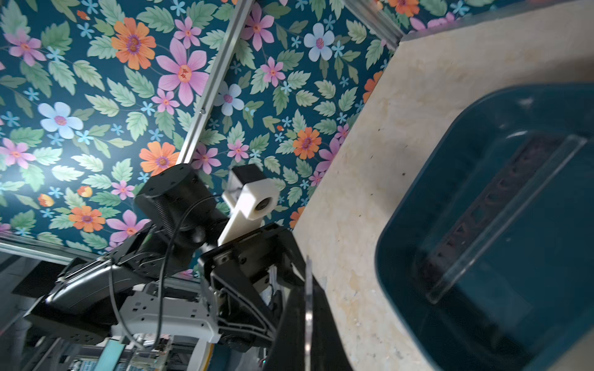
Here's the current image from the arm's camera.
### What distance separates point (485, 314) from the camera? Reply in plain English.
From the lens, point (485, 314) is about 207 mm away.

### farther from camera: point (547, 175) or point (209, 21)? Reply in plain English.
Of point (547, 175) and point (209, 21), the one farther from the camera is point (209, 21).

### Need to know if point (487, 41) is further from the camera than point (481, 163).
Yes.

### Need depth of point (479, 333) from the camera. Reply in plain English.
The range from the camera to point (479, 333) is 206 mm.

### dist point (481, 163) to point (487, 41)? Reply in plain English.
The actual distance between point (481, 163) and point (487, 41) is close to 203 mm.

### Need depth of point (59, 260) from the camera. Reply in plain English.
The range from the camera to point (59, 260) is 647 mm.

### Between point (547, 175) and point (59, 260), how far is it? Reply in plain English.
A string stretched from point (59, 260) to point (547, 175) would measure 1127 mm.

